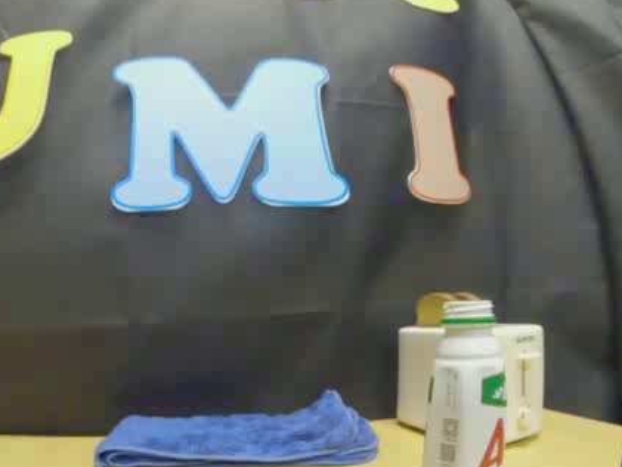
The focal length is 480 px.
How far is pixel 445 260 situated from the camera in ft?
2.749

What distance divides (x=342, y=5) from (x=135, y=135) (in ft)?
1.894

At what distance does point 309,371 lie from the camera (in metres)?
0.721

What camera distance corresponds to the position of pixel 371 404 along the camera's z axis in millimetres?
738

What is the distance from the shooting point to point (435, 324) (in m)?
0.679

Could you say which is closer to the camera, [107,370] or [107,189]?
[107,370]

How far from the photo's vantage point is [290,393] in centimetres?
70.5

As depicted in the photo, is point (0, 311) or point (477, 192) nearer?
point (0, 311)

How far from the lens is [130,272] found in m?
0.680

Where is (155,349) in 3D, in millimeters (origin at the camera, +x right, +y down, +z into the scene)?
(-233, 197, 663)

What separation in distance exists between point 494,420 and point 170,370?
0.519 meters

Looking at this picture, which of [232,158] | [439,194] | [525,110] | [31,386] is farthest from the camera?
[525,110]

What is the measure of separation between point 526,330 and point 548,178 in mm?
538

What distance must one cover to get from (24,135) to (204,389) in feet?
1.885

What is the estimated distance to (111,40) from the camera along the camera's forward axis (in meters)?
0.784

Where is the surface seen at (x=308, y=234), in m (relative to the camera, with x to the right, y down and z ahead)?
(-0.004, 0.001, 0.772)

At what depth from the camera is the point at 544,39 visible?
3.279 ft

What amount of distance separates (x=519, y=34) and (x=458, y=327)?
3.571ft

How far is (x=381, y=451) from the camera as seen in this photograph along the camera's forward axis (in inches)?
22.23

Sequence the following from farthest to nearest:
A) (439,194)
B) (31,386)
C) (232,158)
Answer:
(439,194) > (232,158) > (31,386)

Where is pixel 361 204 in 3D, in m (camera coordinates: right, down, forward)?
(0.088, -0.058, 0.814)

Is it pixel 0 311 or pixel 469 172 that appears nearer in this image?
pixel 0 311

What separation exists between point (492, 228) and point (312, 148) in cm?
38.8
